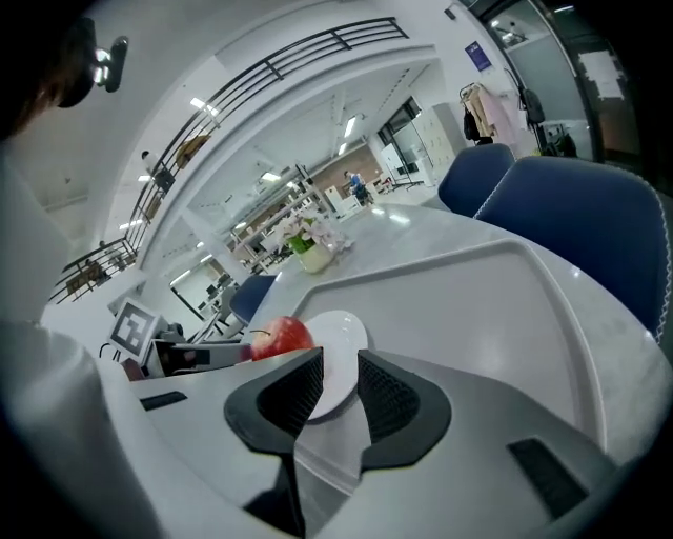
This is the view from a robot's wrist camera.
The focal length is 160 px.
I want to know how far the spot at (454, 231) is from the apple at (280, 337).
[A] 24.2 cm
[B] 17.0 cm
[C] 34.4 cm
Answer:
C
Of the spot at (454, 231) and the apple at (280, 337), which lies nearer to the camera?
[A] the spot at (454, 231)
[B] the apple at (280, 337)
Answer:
B
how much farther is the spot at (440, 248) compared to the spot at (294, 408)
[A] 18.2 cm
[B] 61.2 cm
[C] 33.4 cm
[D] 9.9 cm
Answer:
A
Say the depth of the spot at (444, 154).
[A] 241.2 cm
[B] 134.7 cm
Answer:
A
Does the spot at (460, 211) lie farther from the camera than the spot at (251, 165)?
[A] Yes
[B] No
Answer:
B
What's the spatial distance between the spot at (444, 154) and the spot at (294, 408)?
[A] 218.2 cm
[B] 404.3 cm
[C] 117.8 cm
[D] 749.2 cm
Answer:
B
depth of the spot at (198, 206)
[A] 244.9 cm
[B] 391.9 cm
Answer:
A
